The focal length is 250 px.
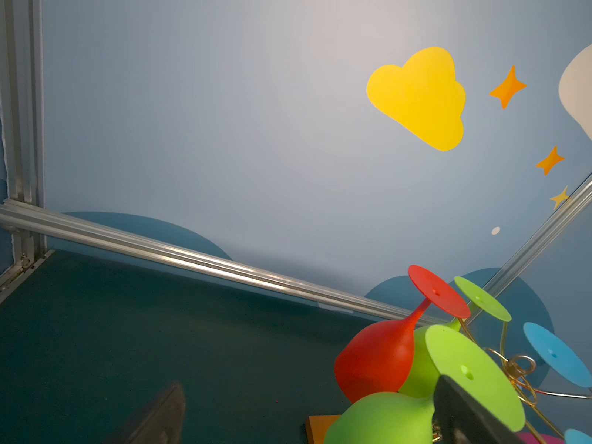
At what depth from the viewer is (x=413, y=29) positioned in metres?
0.437

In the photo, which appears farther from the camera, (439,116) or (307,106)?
(439,116)

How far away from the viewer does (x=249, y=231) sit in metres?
0.562

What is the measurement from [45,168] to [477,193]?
0.890m

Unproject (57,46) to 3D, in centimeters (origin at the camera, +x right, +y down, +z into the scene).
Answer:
(-32.5, -22.4, 38.7)

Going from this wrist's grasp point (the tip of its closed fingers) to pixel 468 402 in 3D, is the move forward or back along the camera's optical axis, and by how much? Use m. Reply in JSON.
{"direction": "back", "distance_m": 0.020}

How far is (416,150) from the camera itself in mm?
536

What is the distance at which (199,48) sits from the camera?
40.8 centimetres

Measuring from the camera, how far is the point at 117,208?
49.6 cm

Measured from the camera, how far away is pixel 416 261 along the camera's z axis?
690mm

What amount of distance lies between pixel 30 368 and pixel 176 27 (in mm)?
483

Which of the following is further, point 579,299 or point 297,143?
point 579,299

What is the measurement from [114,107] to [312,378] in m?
0.577

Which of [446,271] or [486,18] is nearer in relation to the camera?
[486,18]

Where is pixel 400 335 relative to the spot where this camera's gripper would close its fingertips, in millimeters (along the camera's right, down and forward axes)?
(118, 63, 185)

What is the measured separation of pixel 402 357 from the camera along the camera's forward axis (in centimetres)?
26.5

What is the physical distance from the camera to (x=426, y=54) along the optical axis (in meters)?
0.457

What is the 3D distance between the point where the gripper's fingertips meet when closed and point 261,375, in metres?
0.437

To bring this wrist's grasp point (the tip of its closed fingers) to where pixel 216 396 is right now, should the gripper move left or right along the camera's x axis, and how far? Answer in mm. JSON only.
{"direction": "left", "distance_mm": 136}

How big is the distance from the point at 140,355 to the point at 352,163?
505 mm

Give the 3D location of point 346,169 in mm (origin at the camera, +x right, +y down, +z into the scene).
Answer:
(108, -99, 532)

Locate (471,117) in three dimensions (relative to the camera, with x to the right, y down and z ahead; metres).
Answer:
(0.367, -0.200, 0.521)

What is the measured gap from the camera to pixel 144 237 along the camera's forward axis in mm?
516

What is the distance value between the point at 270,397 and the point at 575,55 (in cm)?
84.7

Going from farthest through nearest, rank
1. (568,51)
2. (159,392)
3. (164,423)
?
(568,51)
(159,392)
(164,423)

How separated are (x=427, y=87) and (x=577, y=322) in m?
0.682

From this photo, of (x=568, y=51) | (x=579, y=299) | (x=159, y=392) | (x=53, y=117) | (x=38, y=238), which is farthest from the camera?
(x=579, y=299)
